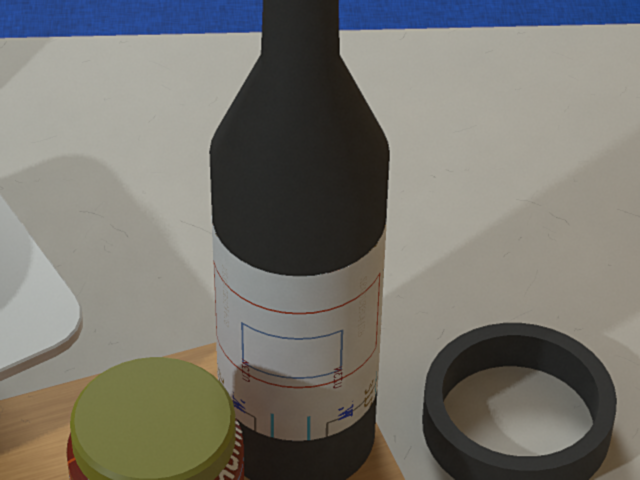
How far does the camera sit from point (85, 472)? Measure in centimetres. A rough figure will do. 78
Work out how far point (213, 141) is from the camera's viewpoint. Measure in centimetres. A rough figure will do. 80
What's the distance from my viewpoint to point (84, 410)? Measure in centimetres. A rough figure will do. 79
Which is farther out, point (587, 88) or point (130, 445)? point (587, 88)
Has point (302, 308) got more than 100 cm of space between it and the camera? (Y/N) N
